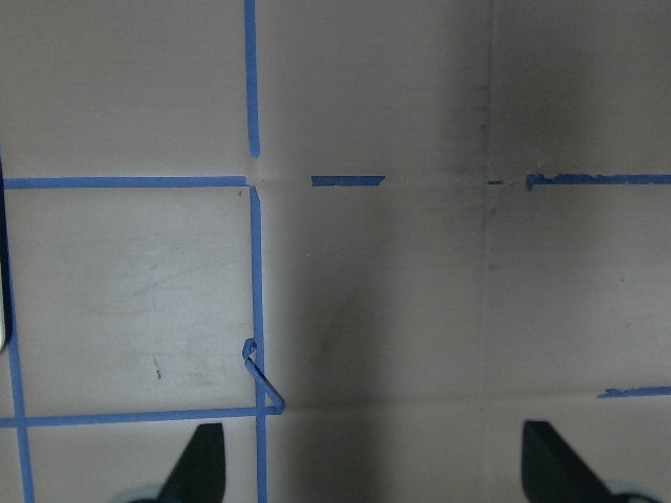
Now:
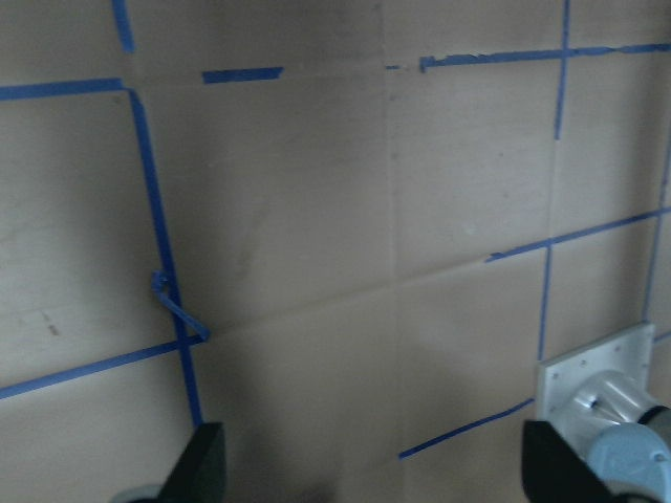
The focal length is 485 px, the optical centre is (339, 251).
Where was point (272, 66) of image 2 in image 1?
[374, 175]
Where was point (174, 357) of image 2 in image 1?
[250, 423]
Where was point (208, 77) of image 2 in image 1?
[316, 180]
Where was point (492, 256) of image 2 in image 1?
[607, 391]
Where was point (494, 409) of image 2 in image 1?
out of view
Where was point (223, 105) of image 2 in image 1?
[327, 205]
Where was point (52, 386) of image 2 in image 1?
[148, 422]
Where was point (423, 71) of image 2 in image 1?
[529, 188]
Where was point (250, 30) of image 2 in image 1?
[358, 145]
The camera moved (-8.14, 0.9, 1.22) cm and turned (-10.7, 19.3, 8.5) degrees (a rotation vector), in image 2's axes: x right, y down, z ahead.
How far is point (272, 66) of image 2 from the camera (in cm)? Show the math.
In image 1: (374, 175)
Lens distortion: small
Corrected for the turn = (374, 175) rotated by (10.7, -19.3, -8.5) degrees = (185, 81)
Disparity in x = 185 − 272 = -87 px
Pixels from centre = 185 − 339 = -154 px
Depth = (focal length × move right − pixels from centre × move ahead) / disparity = (485 × (-8.14) − (-154) × 1.22) / (-87) = (-3947.9 − (-187.88)) / (-87) = -3760.02 / (-87) = 43.2 cm
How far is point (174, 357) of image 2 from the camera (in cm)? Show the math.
In image 1: (250, 423)
Lens distortion: small
Corrected for the turn = (250, 423) rotated by (10.7, -19.3, -8.5) degrees = (96, 364)
Disparity in x = 96 − 174 = -78 px
Pixels from centre = 96 − 339 = -243 px
Depth = (focal length × move right − pixels from centre × move ahead) / disparity = (485 × (-8.14) − (-243) × 1.22) / (-78) = (-3947.9 − (-296.46)) / (-78) = -3651.44 / (-78) = 46.8 cm
